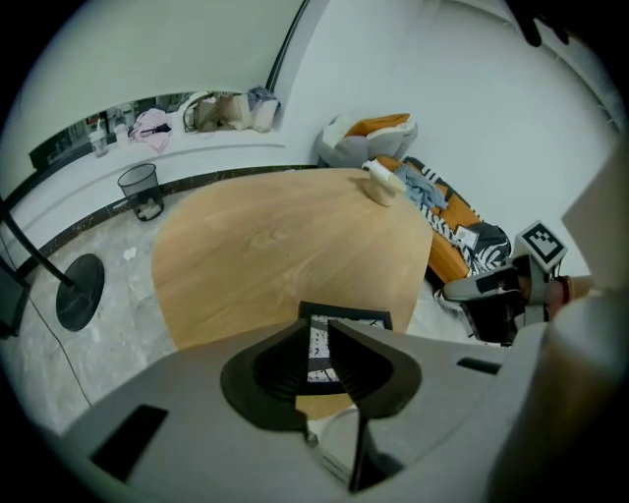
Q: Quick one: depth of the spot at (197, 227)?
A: 20.9 cm.
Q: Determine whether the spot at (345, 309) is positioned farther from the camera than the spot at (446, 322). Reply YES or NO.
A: NO.
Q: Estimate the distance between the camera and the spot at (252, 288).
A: 18.8 cm.
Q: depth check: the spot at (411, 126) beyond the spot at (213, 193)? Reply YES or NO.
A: YES.
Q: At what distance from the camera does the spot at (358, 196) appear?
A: 47.7 cm.
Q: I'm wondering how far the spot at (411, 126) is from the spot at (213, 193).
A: 135.6 cm.
